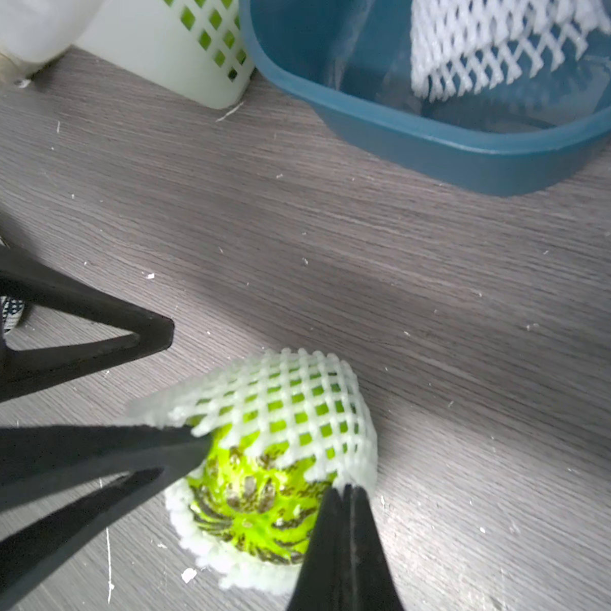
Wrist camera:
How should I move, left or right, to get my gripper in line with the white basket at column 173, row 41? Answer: left
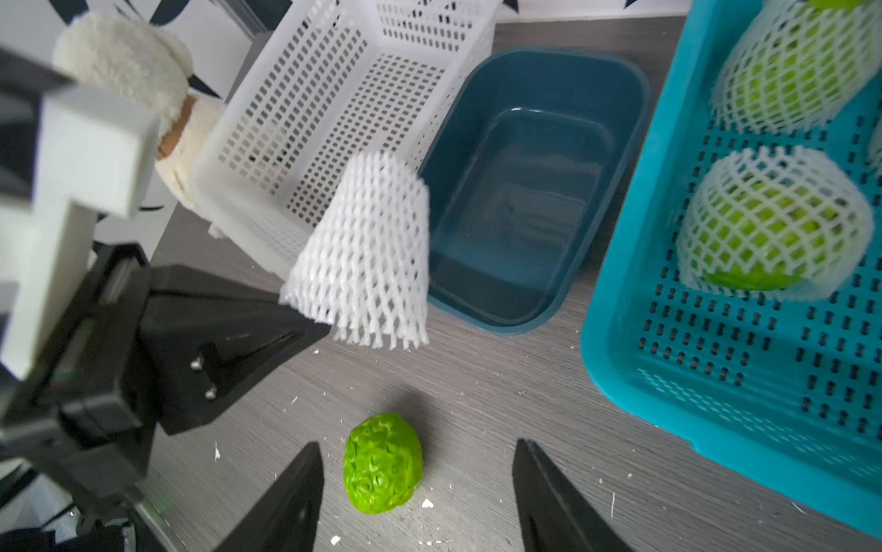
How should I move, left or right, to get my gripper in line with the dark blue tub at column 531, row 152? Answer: right
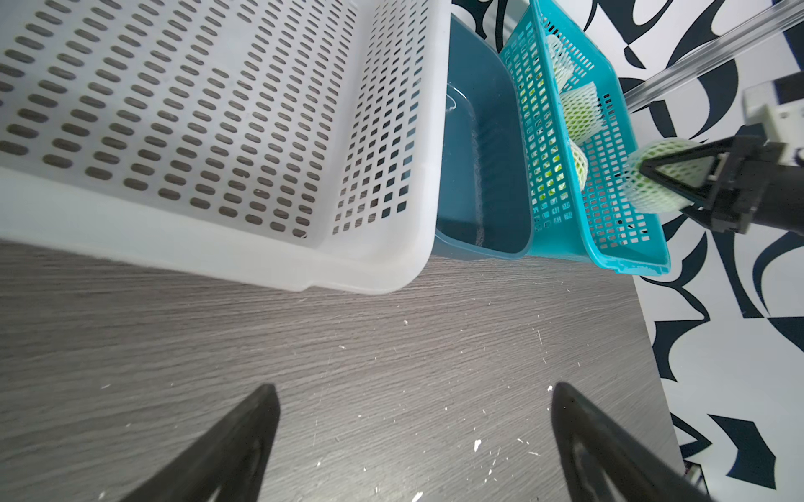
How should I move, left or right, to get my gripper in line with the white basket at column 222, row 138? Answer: left
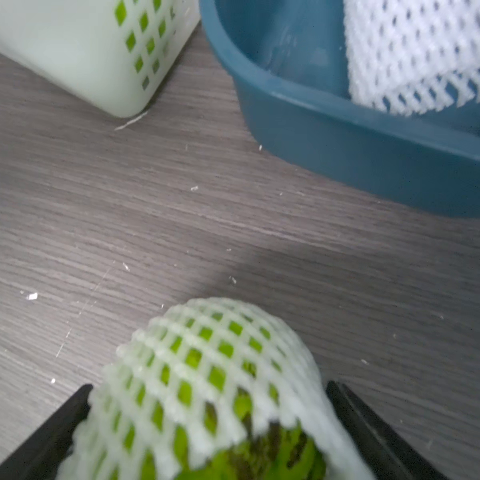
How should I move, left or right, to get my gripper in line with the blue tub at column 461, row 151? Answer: right
